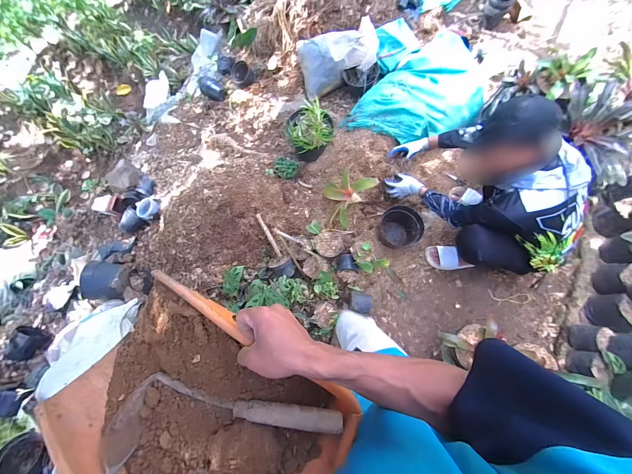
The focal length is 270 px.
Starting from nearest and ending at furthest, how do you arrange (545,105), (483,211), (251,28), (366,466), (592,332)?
(366,466) → (545,105) → (483,211) → (592,332) → (251,28)

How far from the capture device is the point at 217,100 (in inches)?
76.20

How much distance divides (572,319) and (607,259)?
1.277 ft

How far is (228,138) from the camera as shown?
5.995 ft

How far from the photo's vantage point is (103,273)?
1508 millimetres

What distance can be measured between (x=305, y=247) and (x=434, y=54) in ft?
4.612

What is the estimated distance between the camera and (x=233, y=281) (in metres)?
1.191

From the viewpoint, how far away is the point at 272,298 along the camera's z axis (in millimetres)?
1230

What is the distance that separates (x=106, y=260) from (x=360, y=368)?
182.6 cm

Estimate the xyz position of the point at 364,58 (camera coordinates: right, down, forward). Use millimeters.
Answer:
(292, -1081, 1626)

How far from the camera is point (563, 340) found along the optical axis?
123.9 centimetres

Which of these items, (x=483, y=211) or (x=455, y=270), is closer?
(x=483, y=211)

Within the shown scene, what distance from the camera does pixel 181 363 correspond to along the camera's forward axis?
0.425 m

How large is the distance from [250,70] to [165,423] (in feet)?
6.907

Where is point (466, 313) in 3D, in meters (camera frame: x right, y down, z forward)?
(0.768, 0.392, 1.368)

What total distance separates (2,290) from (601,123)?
3687mm

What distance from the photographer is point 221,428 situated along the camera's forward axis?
0.411m

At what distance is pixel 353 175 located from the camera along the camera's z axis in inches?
56.26

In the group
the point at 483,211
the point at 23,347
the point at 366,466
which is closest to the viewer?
the point at 366,466

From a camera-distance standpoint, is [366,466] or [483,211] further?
[483,211]

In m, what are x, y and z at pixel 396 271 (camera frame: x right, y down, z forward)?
(0.431, 0.187, 1.434)

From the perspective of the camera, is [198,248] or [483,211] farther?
[198,248]

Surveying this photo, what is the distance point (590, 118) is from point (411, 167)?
0.824 meters
